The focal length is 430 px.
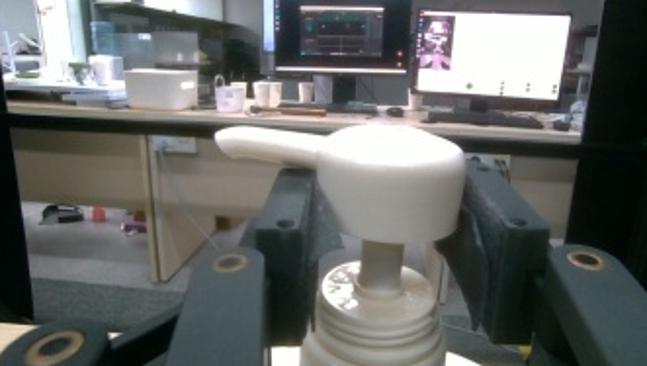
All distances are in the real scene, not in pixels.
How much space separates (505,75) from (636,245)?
2.907ft

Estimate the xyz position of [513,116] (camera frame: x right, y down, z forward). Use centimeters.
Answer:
(80.4, -28.2, 174.4)

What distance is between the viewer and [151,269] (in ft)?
6.189

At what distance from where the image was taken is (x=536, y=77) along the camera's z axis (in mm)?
1715

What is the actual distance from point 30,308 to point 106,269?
631 mm

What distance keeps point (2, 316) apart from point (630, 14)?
194.5 cm

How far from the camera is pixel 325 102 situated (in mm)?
2093

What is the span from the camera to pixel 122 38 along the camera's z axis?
15.613 feet

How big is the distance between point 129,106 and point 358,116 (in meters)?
0.898

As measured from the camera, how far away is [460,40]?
1732mm

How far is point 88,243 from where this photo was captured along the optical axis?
2.241 m

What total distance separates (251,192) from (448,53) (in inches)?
39.62

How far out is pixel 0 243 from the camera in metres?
1.309

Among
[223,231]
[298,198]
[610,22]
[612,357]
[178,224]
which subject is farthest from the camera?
[223,231]

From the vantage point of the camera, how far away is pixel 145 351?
0.068m

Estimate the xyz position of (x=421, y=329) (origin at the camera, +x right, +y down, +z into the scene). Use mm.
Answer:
(21, 31, 91)

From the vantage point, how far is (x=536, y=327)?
0.242 ft

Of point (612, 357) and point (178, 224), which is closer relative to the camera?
point (612, 357)

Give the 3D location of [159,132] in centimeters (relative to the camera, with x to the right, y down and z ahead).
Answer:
(-45.1, -14.1, 118.6)

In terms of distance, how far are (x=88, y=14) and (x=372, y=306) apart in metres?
5.586

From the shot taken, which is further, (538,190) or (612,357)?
(538,190)

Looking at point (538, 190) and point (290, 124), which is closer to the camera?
point (290, 124)

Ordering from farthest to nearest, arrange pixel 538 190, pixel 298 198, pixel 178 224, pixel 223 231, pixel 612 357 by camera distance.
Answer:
pixel 223 231
pixel 178 224
pixel 538 190
pixel 298 198
pixel 612 357
